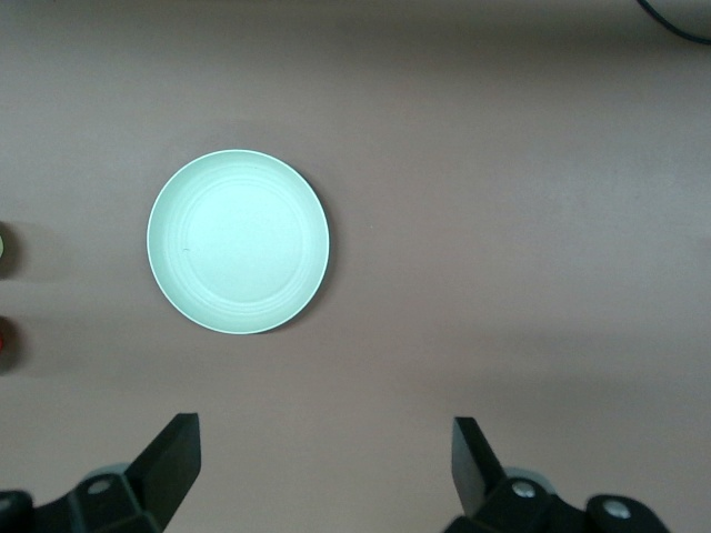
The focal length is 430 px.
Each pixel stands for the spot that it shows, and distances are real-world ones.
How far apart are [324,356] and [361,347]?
49 mm

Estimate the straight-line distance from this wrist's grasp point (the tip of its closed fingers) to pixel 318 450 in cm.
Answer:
44.1

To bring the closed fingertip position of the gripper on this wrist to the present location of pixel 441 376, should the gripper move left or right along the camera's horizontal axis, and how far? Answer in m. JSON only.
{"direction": "right", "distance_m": 0.118}

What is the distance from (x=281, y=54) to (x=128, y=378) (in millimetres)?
465

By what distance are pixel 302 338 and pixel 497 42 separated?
441mm

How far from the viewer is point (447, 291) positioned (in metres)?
0.545

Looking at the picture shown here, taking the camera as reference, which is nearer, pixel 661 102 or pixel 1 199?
pixel 661 102

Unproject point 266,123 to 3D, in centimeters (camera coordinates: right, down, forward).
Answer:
(-11.6, -18.2, 54.0)

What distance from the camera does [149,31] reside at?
538mm

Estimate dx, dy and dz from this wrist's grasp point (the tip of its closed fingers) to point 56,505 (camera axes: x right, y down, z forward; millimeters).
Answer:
(-64, -1, -58)

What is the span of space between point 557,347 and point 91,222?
0.622 meters

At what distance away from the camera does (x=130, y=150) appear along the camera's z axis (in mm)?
548

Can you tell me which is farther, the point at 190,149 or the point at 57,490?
the point at 57,490

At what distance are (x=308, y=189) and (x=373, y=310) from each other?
17.2 centimetres

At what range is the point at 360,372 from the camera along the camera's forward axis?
0.555m

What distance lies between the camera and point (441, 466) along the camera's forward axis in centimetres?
55.9

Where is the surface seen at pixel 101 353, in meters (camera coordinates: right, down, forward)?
(-0.342, 0.114, 0.567)

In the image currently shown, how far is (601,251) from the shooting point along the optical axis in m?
0.535

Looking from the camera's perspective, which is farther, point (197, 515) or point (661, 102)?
point (197, 515)

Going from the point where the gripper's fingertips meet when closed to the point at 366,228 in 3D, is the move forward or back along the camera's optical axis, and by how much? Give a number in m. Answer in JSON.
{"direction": "forward", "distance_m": 0.380}

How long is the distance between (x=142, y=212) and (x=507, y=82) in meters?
0.489

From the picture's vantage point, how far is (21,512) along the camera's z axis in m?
0.097

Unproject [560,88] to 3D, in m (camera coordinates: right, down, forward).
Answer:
(0.249, -0.222, 0.525)

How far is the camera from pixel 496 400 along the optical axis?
55.0 centimetres

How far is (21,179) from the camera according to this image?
0.556m
